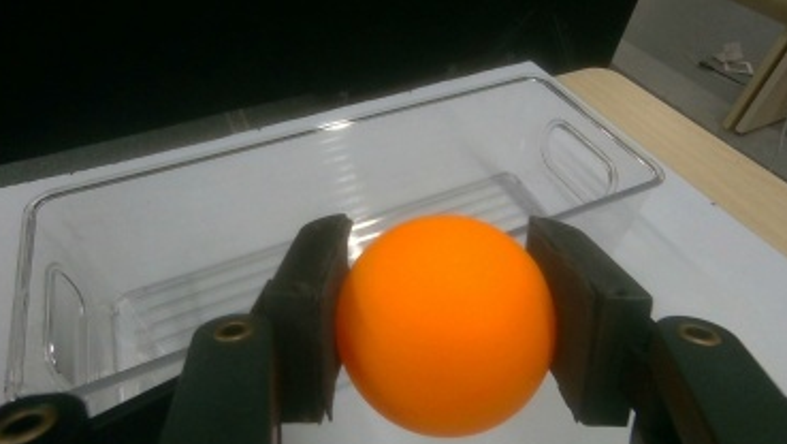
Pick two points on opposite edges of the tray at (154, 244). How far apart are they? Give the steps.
Physical span ≈ 26.2 cm
Edges: (14, 326), (573, 98)
Span in the image = √((573 - 14)² + (326 - 98)²) = 604 px
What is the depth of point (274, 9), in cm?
103.0
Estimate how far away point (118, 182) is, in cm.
19.7
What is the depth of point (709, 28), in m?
1.969
